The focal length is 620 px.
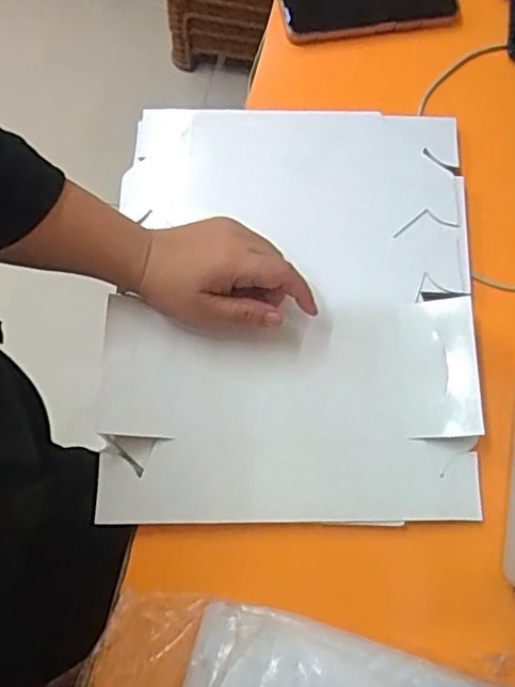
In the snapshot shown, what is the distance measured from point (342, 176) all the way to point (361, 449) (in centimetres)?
23.4

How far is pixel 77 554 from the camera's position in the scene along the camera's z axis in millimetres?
483

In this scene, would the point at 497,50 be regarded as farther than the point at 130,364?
Yes

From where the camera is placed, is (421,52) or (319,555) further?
(421,52)

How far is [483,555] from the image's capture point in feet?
1.421

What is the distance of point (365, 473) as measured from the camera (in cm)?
46.6

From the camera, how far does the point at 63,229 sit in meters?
0.435

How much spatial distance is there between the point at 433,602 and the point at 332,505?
97 millimetres

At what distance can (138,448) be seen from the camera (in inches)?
17.75

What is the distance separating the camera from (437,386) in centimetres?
46.1

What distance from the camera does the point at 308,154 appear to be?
1.768 feet

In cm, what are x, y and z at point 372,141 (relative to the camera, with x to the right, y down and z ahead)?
(10.1, -17.6, 53.5)

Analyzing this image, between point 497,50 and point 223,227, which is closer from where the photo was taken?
point 223,227

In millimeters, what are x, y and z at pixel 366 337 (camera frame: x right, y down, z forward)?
(86, -5, 483)

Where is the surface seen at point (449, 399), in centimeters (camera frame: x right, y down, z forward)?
(14.4, 4.2, 45.7)

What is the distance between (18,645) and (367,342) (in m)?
0.339

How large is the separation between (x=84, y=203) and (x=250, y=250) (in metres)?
0.119

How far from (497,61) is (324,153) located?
19.9 centimetres

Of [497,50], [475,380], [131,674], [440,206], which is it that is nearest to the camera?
[131,674]

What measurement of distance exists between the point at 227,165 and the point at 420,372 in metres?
0.251

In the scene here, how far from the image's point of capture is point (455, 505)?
44.7 cm

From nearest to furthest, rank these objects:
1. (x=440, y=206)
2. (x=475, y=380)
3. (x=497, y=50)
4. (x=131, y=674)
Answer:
(x=131, y=674) → (x=475, y=380) → (x=440, y=206) → (x=497, y=50)

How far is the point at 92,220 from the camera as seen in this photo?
1.449ft
